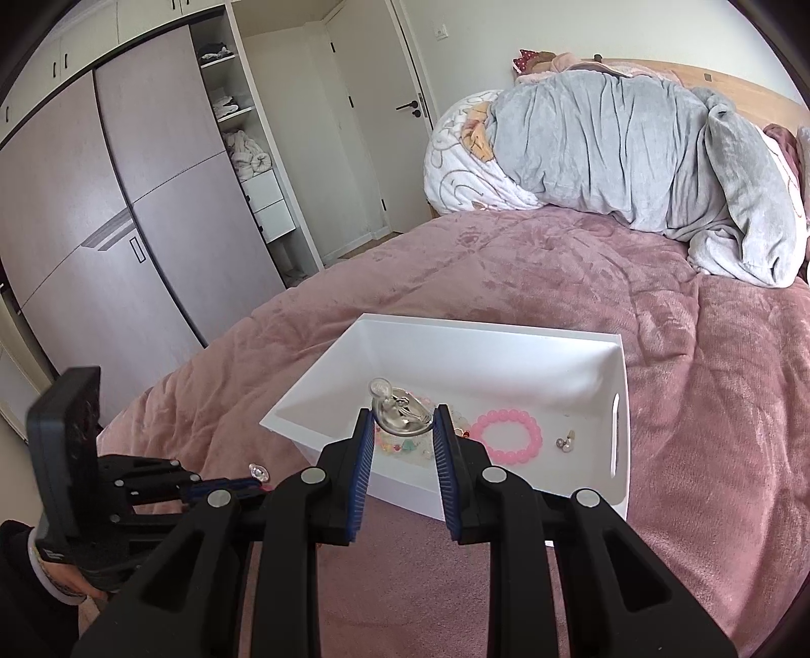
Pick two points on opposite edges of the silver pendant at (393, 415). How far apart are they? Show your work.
Actual size ≈ 2.1 cm
Opposite edges: (383, 430), (409, 392)
Apparent size = sqrt((409 - 383)^2 + (430 - 392)^2) = 46 px
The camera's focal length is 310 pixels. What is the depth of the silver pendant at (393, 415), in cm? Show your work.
Distance = focal length * actual size / apparent size = 310 * 2.1 / 46 = 14.2 cm
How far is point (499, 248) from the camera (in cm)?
61.6
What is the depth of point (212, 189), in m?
1.26
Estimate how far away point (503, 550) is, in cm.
5.1
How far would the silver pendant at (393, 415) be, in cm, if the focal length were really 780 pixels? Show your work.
Distance = focal length * actual size / apparent size = 780 * 2.1 / 46 = 35.6 cm
